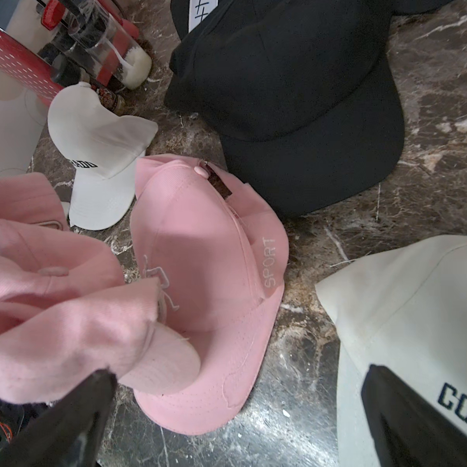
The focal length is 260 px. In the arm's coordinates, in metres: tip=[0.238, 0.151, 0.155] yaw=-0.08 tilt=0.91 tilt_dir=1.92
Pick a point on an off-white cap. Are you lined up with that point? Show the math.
Off-white cap: pixel (100, 140)
Where the gripper would land, going straight down: (324, 353)
Offset right in the picture ≈ -0.244 m
Offset up in the picture ≈ 0.229 m
Picture right, in the arm's axes = (cos(yaw), sin(yaw)) = (cos(-0.08), sin(-0.08)) = (0.997, -0.080)
Picture up, in the arm's axes = (-sin(yaw), cos(yaw)) = (0.080, 0.997)
Move = offset right × picture right + offset up × picture up = -0.244 × (0.997, -0.080) + 0.229 × (0.080, 0.997) = (-0.225, 0.248) m
New position = tip + move = (0.238, 0.151) + (-0.225, 0.248) = (0.013, 0.399) m
Length of the move = √((-0.225)² + 0.248²) = 0.335 m
Lined up (within 0.02 m)? 0.335 ≥ 0.02, so no
